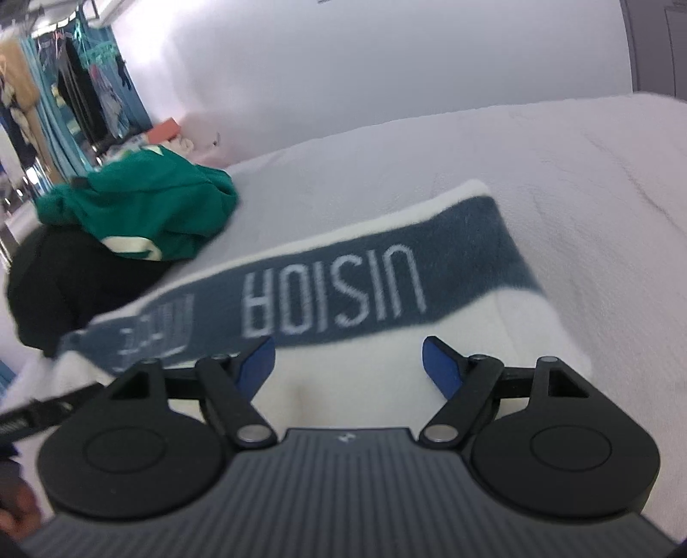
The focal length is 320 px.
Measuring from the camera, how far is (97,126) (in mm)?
1234

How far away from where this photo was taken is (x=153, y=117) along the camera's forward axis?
5.694 feet

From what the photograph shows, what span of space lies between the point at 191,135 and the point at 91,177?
1.708 m

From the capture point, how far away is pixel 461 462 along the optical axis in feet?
0.160

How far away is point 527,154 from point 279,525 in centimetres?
45.4

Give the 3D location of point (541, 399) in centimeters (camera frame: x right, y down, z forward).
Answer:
(4.6, 3.1, 6.3)

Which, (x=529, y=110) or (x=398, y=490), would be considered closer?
(x=398, y=490)

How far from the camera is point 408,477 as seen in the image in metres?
0.046

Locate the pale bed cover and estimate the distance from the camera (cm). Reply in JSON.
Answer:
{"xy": [580, 193], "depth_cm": 27.5}

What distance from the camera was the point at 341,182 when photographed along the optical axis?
0.472 metres

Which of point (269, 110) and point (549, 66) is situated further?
point (269, 110)

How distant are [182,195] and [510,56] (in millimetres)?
1476

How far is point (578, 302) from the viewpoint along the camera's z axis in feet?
0.626

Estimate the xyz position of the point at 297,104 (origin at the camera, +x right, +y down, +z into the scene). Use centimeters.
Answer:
(-29.2, -88.2, 153.4)

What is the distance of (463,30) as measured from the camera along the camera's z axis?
109.1 centimetres

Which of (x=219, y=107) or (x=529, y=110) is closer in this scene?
(x=529, y=110)

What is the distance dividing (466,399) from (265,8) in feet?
5.958

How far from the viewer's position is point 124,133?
1420mm
